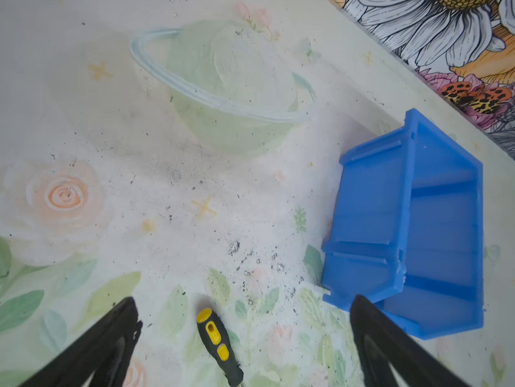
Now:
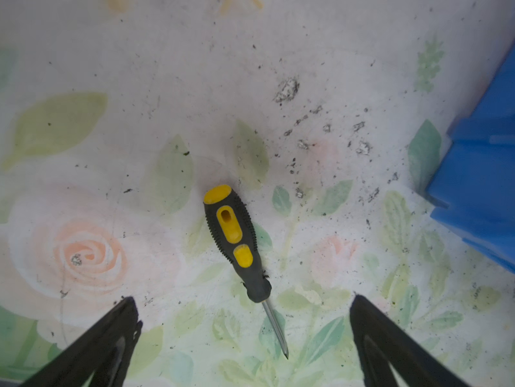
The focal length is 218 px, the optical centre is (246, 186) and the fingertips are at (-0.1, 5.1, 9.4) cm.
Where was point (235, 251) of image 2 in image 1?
[218, 349]
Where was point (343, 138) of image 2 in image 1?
[267, 264]
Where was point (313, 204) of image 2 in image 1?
[260, 307]
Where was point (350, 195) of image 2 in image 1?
[279, 296]
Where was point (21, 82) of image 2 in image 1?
[97, 275]
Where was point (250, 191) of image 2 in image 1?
[221, 307]
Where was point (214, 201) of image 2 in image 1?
[203, 320]
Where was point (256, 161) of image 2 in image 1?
[223, 288]
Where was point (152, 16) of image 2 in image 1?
[165, 229]
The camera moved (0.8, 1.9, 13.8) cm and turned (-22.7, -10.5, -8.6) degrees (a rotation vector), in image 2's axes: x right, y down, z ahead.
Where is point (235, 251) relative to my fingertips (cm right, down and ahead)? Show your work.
In image 1: (218, 349)
Lens distortion: small, but non-square pixels can throw off triangulation
Depth ≈ 13.1 cm
Right of the camera ≈ -0.6 cm
Down from the camera ≈ 3.6 cm
From the fingertips = (right, down, depth) − fingertips = (-0.6, 3.6, 13.1) − (-0.1, 5.1, 9.4) = (-0.5, -1.5, 3.7) cm
Between the fingers? no
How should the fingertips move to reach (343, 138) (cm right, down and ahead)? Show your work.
In image 1: (267, 264)
Lens distortion: small, but non-square pixels can throw off triangulation
Depth ≈ 15.3 cm
Right of the camera ≈ 6.8 cm
Down from the camera ≈ -3.1 cm
From the fingertips = (right, down, depth) − fingertips = (6.8, -3.1, 15.3) − (-0.1, 5.1, 9.4) = (6.9, -8.2, 5.9) cm
Between the fingers? no
